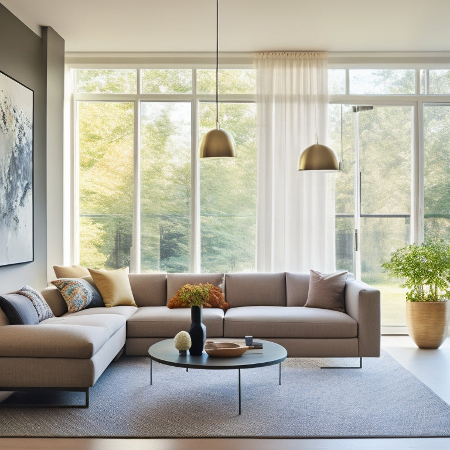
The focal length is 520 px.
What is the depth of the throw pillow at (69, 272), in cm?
527.0
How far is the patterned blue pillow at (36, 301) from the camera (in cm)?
434.8
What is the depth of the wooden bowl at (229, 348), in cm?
372.3
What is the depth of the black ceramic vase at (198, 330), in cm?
386.9
